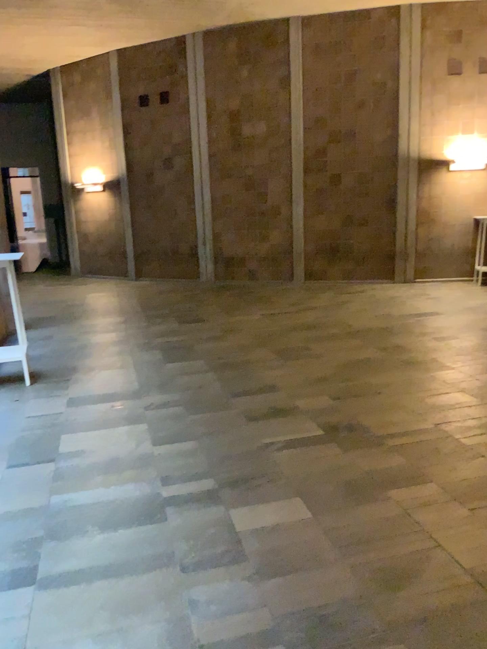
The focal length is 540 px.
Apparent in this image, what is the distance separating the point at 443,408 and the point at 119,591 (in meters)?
2.65

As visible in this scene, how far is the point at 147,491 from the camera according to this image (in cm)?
295

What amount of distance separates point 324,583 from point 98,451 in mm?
1798

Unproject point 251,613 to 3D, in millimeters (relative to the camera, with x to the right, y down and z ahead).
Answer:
(33, 1129, 2055)

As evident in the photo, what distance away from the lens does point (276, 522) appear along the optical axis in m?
2.62

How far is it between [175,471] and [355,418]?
1.38 metres

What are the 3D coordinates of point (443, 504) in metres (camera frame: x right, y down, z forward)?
(1.01, 0.94, 2.71)

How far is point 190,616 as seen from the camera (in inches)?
80.8

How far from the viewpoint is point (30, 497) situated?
9.68 ft

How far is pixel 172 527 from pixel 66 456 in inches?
44.3

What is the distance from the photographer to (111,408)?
4.16 metres

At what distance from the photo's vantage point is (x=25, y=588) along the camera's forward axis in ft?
7.34

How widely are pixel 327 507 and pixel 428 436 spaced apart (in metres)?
1.10

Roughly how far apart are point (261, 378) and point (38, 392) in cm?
190

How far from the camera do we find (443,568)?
2.25 m

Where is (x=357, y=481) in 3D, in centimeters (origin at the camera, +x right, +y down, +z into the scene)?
(63, 90, 297)

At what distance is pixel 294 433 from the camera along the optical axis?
3617 mm

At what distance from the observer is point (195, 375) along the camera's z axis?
482cm
